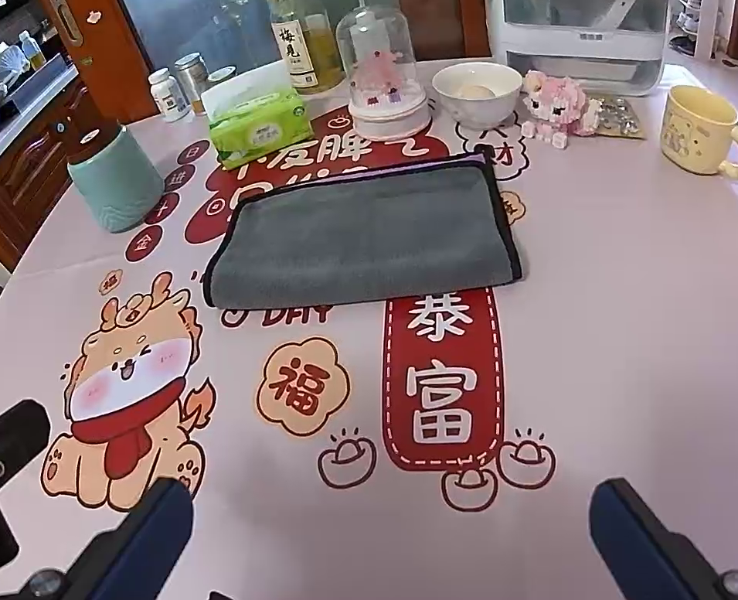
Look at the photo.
(1) Pixel column 200, row 475 vs pixel column 522, row 120, which is nearer the lens? Reply in plain English.
Solution: Of pixel column 200, row 475 and pixel column 522, row 120, the shallower in depth is pixel column 200, row 475.
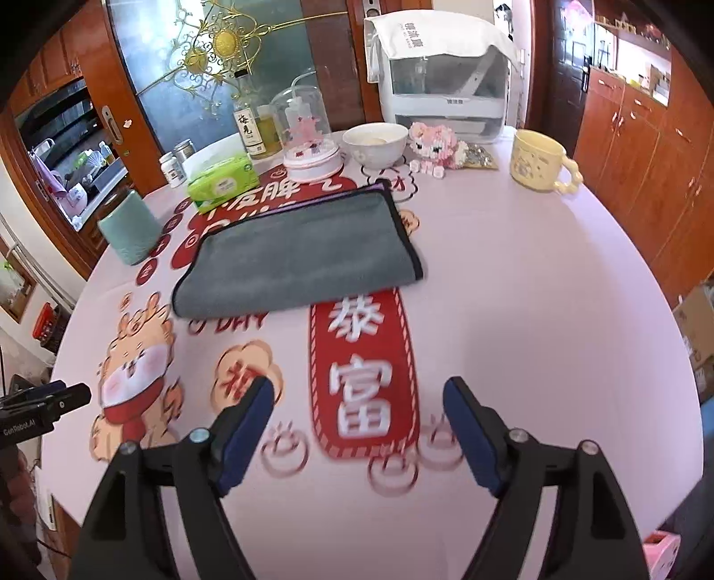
(2) Pixel column 417, row 161 vs pixel column 276, row 142, which is nearer the lens? Reply in plain English.
Solution: Of pixel column 417, row 161 and pixel column 276, row 142, the shallower in depth is pixel column 417, row 161.
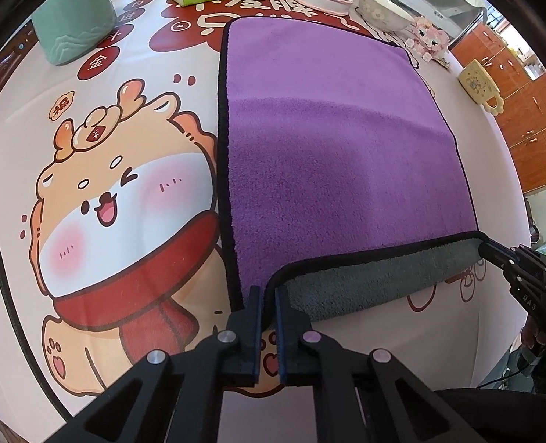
(3) Pixel column 370, row 128 vs pixel column 373, row 225, which is nearer the lens? Reply in plain English.
Solution: Of pixel column 370, row 128 and pixel column 373, row 225, the shallower in depth is pixel column 373, row 225.
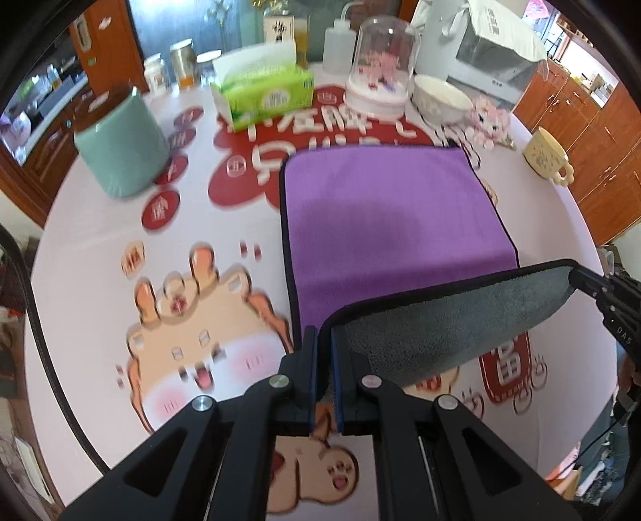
(4) Pixel column 410, row 389 vs pixel column 408, row 119, which is nearer the lens? Reply in plain English.
Solution: Of pixel column 410, row 389 and pixel column 408, row 119, the shallower in depth is pixel column 410, row 389.
